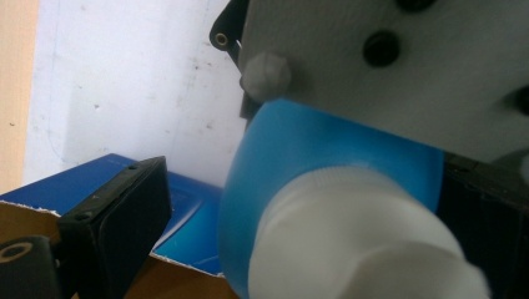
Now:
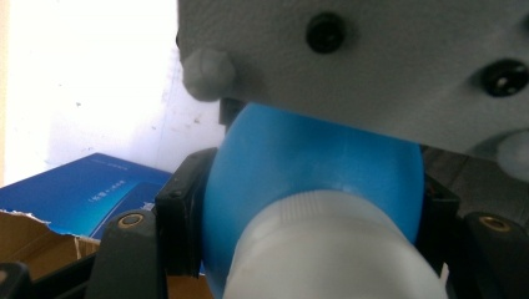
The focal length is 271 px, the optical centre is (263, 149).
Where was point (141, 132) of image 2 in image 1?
[155, 135]
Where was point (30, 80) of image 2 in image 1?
[52, 82]
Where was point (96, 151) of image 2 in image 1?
[111, 152]
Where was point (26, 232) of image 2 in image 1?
[45, 227]
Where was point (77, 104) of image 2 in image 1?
[96, 105]
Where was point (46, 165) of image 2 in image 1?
[63, 163]
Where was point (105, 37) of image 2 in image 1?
[125, 44]
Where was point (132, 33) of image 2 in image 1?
[151, 40]
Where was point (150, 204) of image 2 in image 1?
hidden
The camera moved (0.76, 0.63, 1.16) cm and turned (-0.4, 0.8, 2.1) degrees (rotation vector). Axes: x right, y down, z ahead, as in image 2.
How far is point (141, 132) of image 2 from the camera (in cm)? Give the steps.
Match in image 1: (155, 135)
Lens distortion: small
Corrected for the turn = (155, 135) rotated by (0.4, -0.8, -2.1) degrees = (150, 137)
Shift in x = 150 − 141 = 9 px, too small to triangulate
Estimated depth ≈ 35.5 cm
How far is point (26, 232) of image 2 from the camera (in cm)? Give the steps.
Match in image 1: (45, 227)
Lens distortion: small
Corrected for the turn = (45, 227) rotated by (0.4, -0.8, -2.1) degrees = (42, 234)
Shift in x = 42 − 26 = 16 px
Pixels from centre = 42 − 263 = -221 px
Depth = (focal length × move right − pixels from centre × move ahead) / shift = (271 × 0.76 − (-221) × 1.16) / 16 = (205.96 − (-256.36)) / 16 = 462.32 / 16 = 28.9 cm
